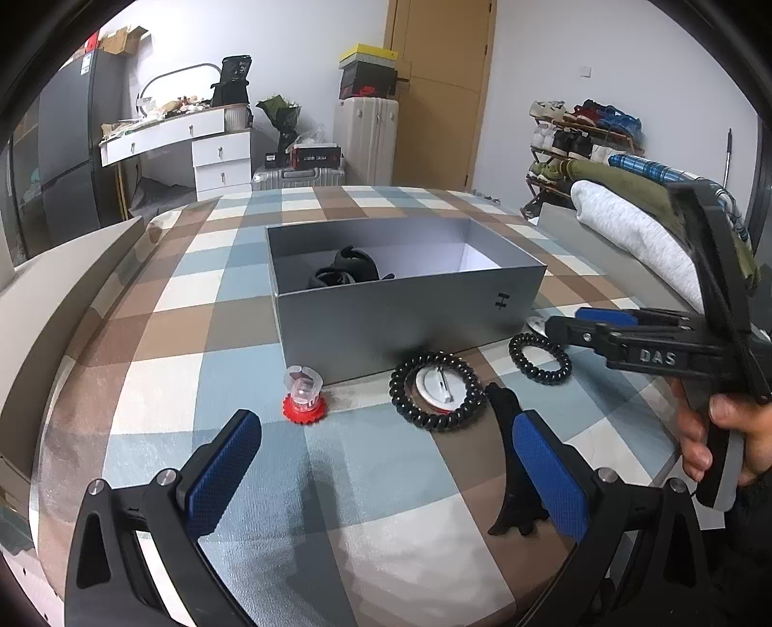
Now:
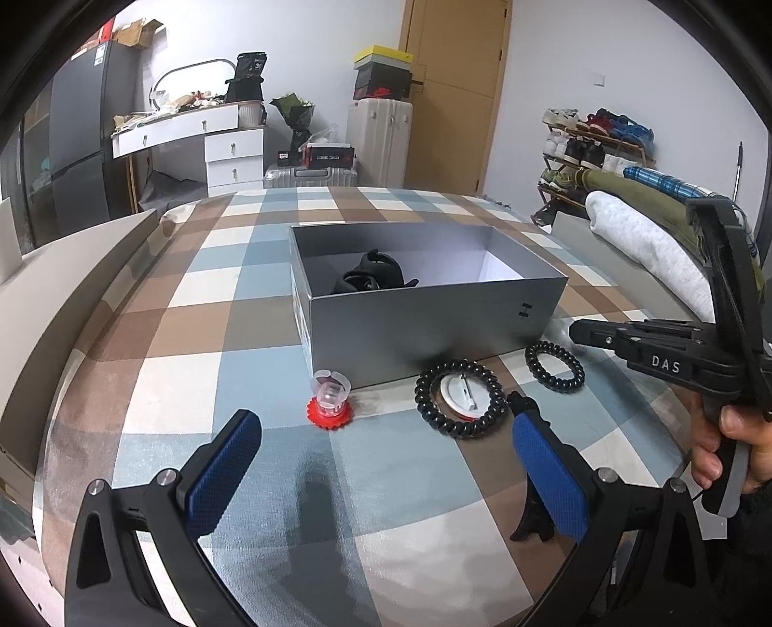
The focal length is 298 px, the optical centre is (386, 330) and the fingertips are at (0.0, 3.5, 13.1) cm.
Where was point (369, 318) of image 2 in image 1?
[342, 312]
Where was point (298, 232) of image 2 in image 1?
[272, 232]
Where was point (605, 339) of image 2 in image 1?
[583, 336]
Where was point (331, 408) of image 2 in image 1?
[305, 404]
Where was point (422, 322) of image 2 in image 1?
[399, 315]
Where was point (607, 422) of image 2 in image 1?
[593, 412]
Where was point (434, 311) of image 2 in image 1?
[410, 304]
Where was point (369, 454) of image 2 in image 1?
[345, 448]
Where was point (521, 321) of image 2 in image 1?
[499, 311]
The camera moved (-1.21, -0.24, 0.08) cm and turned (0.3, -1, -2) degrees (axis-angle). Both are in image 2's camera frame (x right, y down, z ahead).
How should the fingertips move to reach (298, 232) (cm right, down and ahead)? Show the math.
Same point in image 1: (272, 232)
Lens distortion: too large to triangulate
Depth by eye ≈ 19.2 cm
Right of the camera ≈ -6.1 cm
Down from the camera ≈ -6.7 cm
From the fingertips = (right, down, depth) − fingertips = (-6.1, -6.7, 19.2) − (0.0, 3.5, 13.1) = (-6.1, -10.2, 6.1) cm
Between the fingers? no
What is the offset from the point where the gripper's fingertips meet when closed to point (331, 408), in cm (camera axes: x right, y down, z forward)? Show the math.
Same point in image 1: (305, 404)
Lens distortion: too large to triangulate
Depth by eye ≈ 14.5 cm
Right of the camera ≈ -2.8 cm
Down from the camera ≈ 4.0 cm
From the fingertips = (right, down, depth) − fingertips = (-2.8, 4.0, 14.5) − (0.0, 3.5, 13.1) = (-2.8, 0.5, 1.4) cm
Between the fingers? maybe
